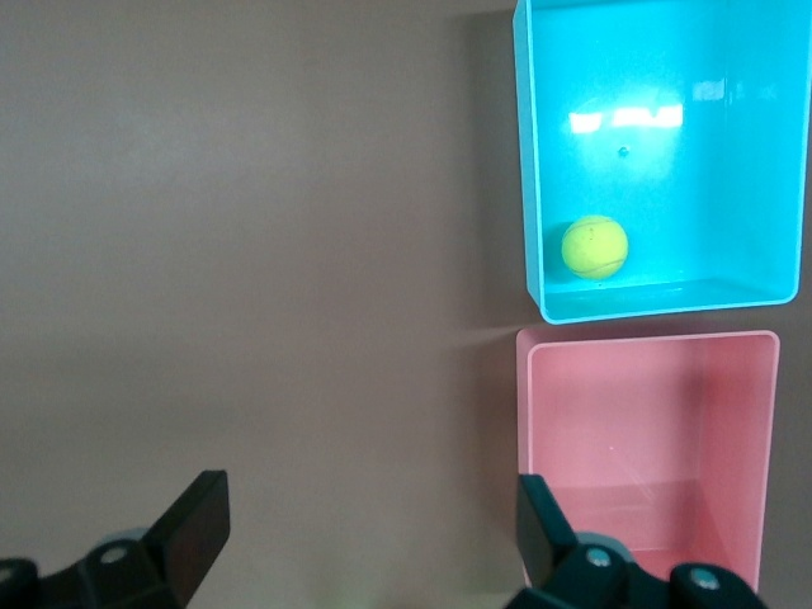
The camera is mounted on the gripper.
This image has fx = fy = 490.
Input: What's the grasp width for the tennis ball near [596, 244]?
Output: It's about 0.063 meters across.
